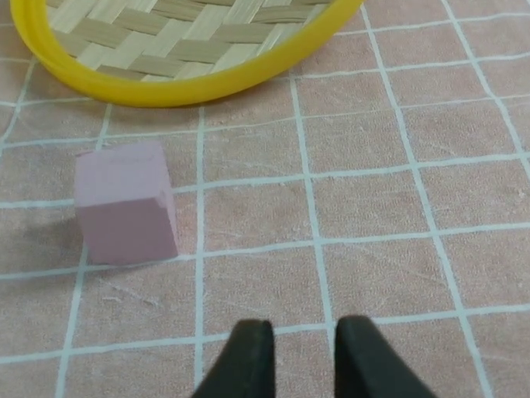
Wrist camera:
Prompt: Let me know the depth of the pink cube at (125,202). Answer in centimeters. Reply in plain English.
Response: Measured from the camera, the pink cube at (125,202) is 26.2 centimeters away.

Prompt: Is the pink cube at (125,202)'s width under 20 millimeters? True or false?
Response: false

